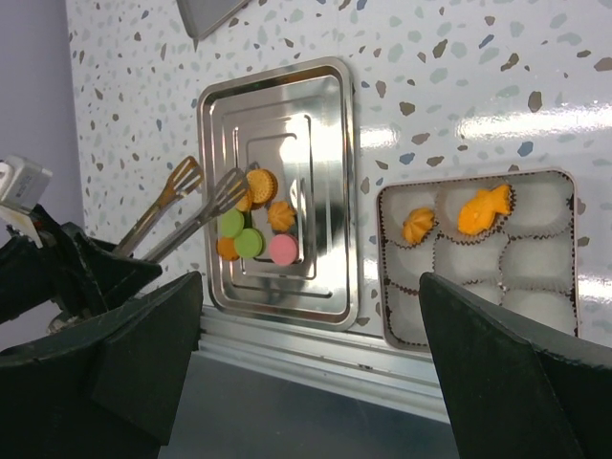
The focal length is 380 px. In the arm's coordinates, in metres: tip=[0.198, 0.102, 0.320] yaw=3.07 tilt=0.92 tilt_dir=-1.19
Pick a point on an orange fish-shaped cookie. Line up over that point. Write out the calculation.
Orange fish-shaped cookie: pixel (476, 215)
Spot straight below the gripper: (449, 233)
Offset right in the image ≈ 0.026 m
Offset up in the image ≈ 0.019 m
Image right, in the arm's axes = (cos(yaw), sin(yaw)) = (cos(3.07), sin(3.07)) = (-0.997, 0.072)
Image up, in the arm's axes = (-sin(yaw), cos(yaw)) = (-0.072, -0.997)
Move = offset right · image right + offset up · image up = 0.026 · (-0.997, 0.072) + 0.019 · (-0.072, -0.997) = (-0.027, -0.017) m
Goal = tip + move = (0.198, 0.102) + (-0.027, -0.017) = (0.171, 0.085) m
Length of the move = √((-0.027)² + (-0.017)²) = 0.032 m
Lined up already (within 0.02 m)? 0.032 ≥ 0.02, so no
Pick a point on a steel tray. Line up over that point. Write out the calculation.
Steel tray: pixel (281, 120)
Spot straight below the gripper: (449, 233)
Offset right in the image ≈ -0.227 m
Offset up in the image ≈ 0.146 m
Image right, in the arm's axes = (cos(yaw), sin(yaw)) = (cos(3.07), sin(3.07)) = (-0.997, 0.072)
Image up, in the arm's axes = (-sin(yaw), cos(yaw)) = (-0.072, -0.997)
Move = offset right · image right + offset up · image up = -0.227 · (-0.997, 0.072) + 0.146 · (-0.072, -0.997) = (0.216, -0.162) m
Goal = tip + move = (0.198, 0.102) + (0.216, -0.162) = (0.414, -0.060) m
Length of the move = √(0.216² + (-0.162)²) = 0.270 m
Lined up already (within 0.02 m)? 0.270 ≥ 0.02, so no
